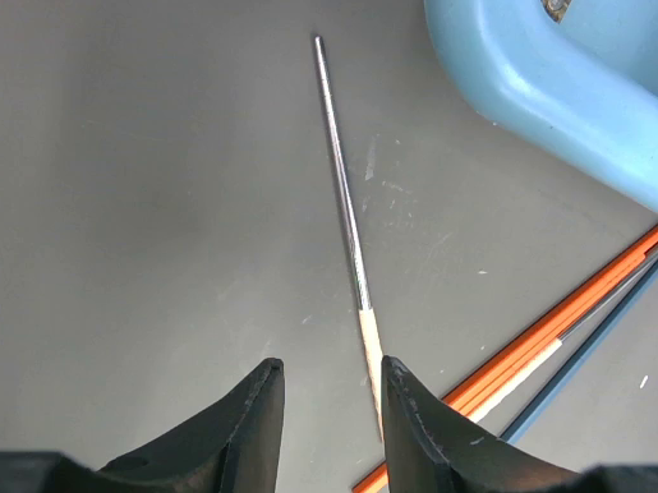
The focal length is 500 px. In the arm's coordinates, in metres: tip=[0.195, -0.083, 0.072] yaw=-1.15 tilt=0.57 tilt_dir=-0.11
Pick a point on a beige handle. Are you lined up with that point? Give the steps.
Beige handle: at (367, 316)
Spot straight below the gripper: (285, 298)
Offset right in the image ≈ 0.035 m
Offset up in the image ≈ -0.011 m
Image right, in the arm's axes = (cos(yaw), sin(yaw)) = (cos(-1.15), sin(-1.15)) = (0.408, -0.913)
Image up, in the arm's axes = (-sin(yaw), cos(yaw)) = (0.913, 0.408)
Move = offset right * image right + offset up * image up = 0.035 * (0.408, -0.913) + (-0.011) * (0.913, 0.408) = (0.004, -0.036) m
New position = tip + move = (0.195, -0.083) + (0.004, -0.036) = (0.199, -0.119) m
Distance to move = sqrt(0.004^2 + (-0.036)^2) = 0.036 m
Lined up (within 0.02 m)? 0.036 >= 0.02, so no
